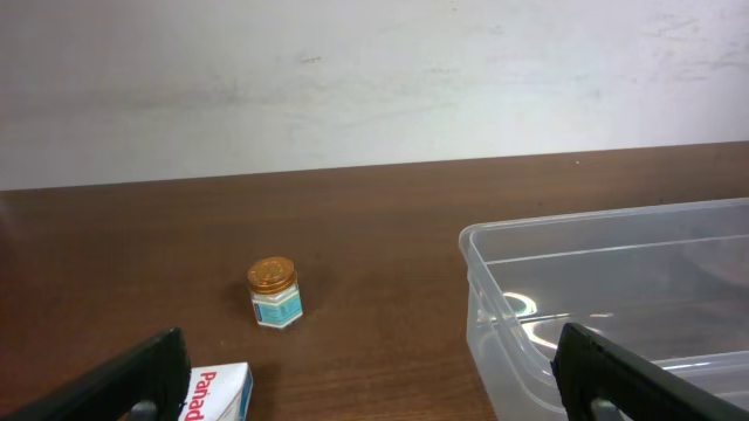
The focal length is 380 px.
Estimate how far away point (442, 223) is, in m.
0.464
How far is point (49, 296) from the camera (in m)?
0.372
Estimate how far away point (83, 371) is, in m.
0.293
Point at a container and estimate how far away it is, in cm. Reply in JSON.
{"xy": [272, 275], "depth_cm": 30.8}
